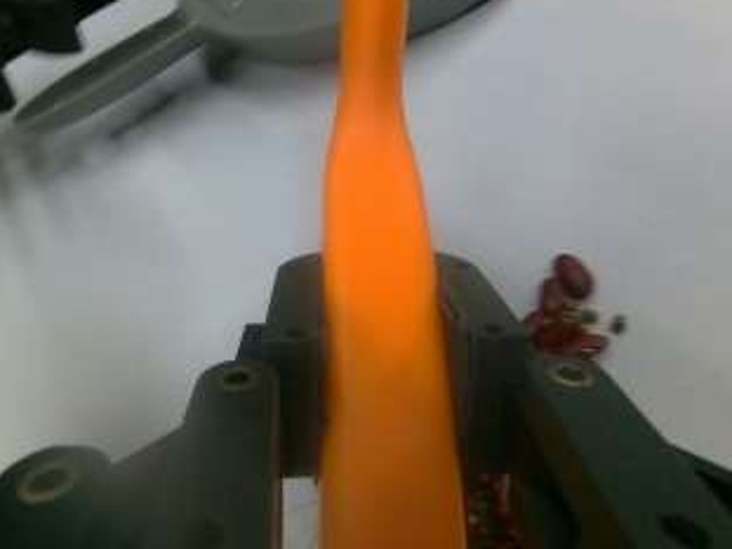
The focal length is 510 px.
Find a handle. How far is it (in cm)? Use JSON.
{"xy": [151, 48], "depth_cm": 26.2}
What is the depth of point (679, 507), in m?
0.046
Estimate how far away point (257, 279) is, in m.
0.205
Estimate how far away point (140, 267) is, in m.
0.228
